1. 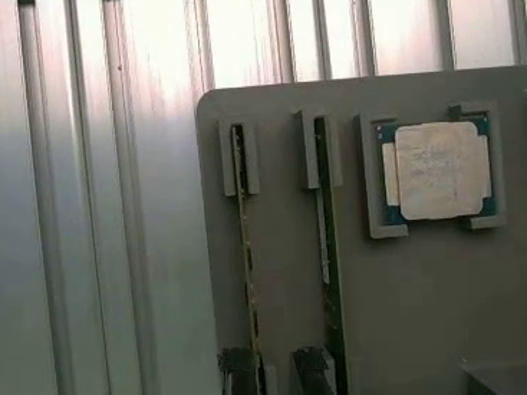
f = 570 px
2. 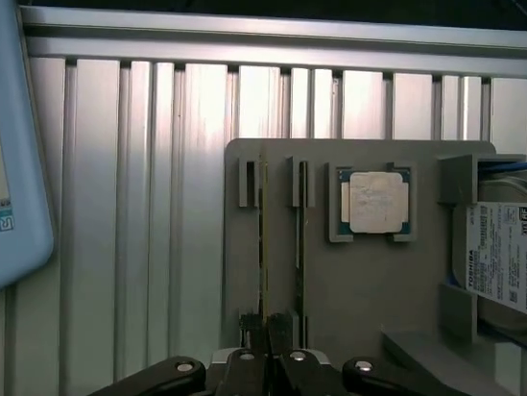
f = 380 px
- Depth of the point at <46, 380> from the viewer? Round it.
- I'd say 27 centimetres.
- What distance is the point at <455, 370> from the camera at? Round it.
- It's roughly 22 centimetres from the lens.
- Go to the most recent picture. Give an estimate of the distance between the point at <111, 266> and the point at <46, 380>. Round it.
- Roughly 10 centimetres.
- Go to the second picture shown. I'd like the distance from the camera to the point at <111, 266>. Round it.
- Somewhere near 27 centimetres.
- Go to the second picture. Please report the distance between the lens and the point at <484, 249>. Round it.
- It's roughly 25 centimetres from the lens.
